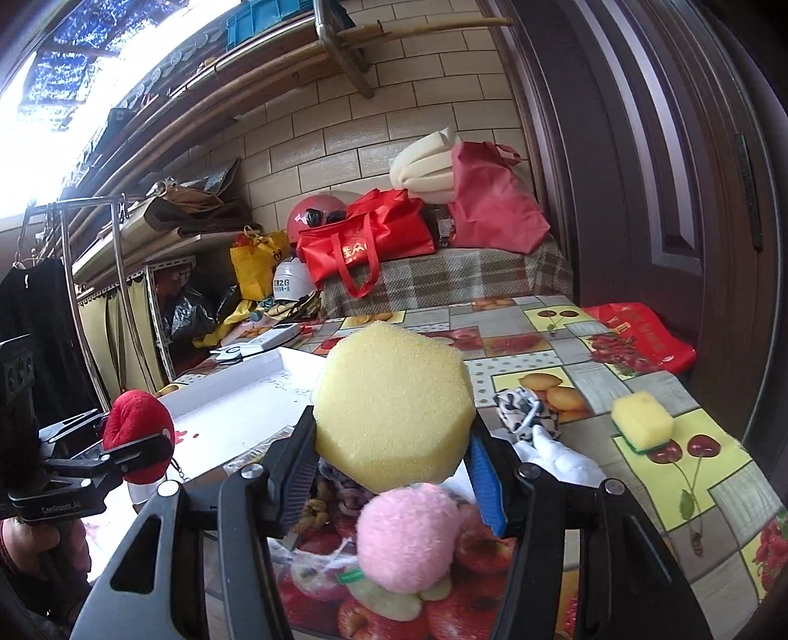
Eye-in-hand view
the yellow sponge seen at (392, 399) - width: 2.3 in
